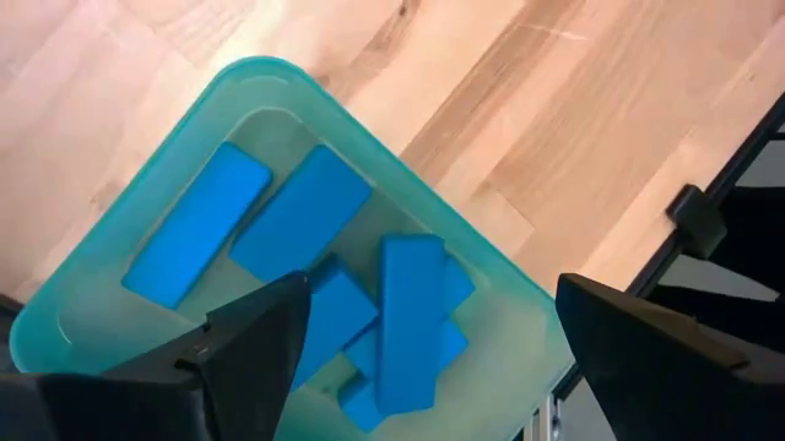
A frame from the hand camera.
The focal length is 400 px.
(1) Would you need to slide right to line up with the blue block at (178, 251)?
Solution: no
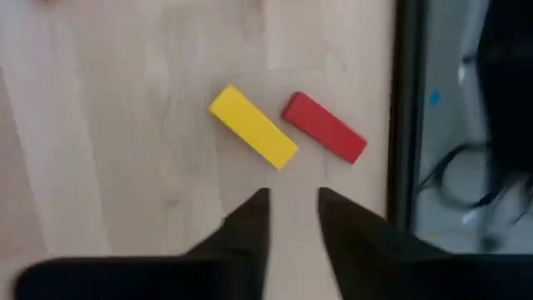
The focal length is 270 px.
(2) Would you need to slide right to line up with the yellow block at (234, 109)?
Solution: no
